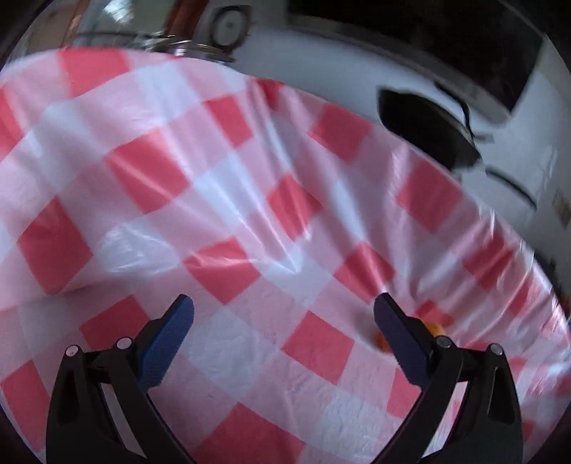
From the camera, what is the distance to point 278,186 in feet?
0.752

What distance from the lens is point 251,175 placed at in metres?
0.202

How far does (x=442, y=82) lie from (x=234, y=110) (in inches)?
29.99

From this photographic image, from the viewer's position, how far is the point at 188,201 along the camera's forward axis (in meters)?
0.160

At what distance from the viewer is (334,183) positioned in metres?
0.222

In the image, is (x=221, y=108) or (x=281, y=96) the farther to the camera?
(x=281, y=96)

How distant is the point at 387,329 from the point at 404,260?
0.486 feet

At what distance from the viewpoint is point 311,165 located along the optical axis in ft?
0.740

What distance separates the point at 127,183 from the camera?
12.2 centimetres

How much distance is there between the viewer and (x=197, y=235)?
0.570 ft

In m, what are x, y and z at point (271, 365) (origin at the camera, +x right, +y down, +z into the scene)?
(-0.011, 0.097, 0.143)

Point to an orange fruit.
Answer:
(433,330)

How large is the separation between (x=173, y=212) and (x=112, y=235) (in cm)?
5.3

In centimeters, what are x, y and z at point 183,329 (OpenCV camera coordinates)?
(-5.0, 4.7, 9.3)

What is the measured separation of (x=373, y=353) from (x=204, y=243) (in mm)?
192

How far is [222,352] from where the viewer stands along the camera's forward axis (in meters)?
0.137

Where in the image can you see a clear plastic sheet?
(139, 246)

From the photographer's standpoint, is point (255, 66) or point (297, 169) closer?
point (297, 169)

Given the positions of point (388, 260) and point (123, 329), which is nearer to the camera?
point (123, 329)
